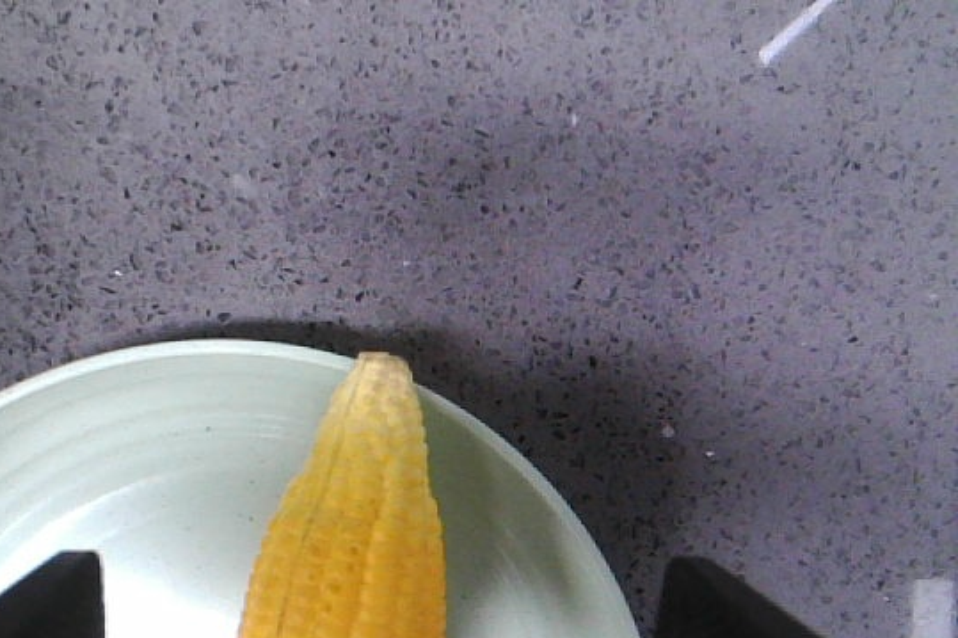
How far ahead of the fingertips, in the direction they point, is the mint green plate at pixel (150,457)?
8.1 cm.
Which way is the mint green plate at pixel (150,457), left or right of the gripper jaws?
Left.
